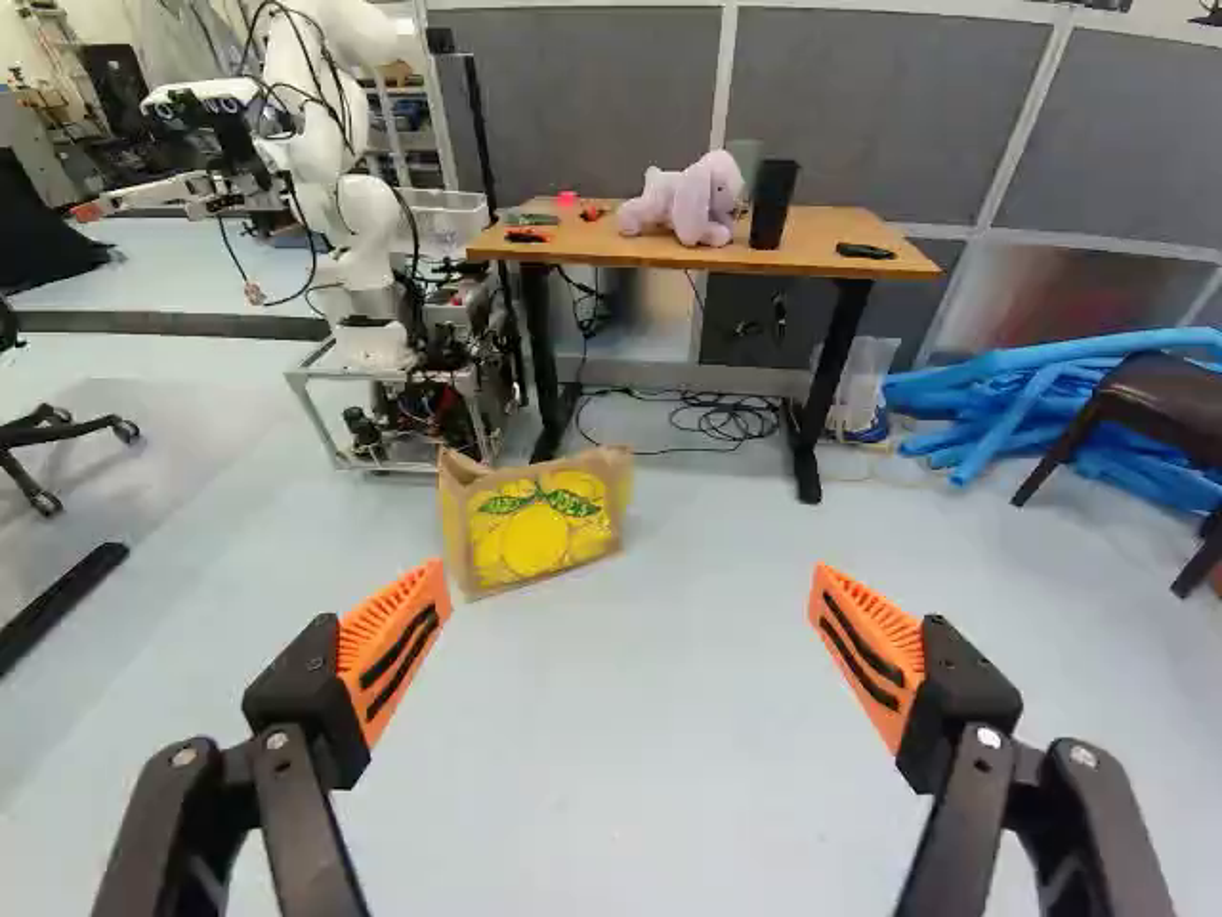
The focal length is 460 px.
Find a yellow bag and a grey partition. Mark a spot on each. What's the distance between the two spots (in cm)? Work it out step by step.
Yellow bag: pixel (545, 535), depth ~ 117.4 cm
Grey partition: pixel (879, 115), depth ~ 127.6 cm
Difference across the image ~ 150.5 cm
Depth difference = 127.6 - 117.4 = 10.2 cm
Straight-line distance = sqrt(difference across the image**2 + depth difference**2) = sqrt(150.5**2 + 10.2**2) = 150.8 cm
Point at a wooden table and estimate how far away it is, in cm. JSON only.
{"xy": [821, 262], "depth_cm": 101.0}
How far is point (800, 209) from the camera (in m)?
1.398
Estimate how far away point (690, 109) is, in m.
1.330
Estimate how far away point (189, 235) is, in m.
3.896
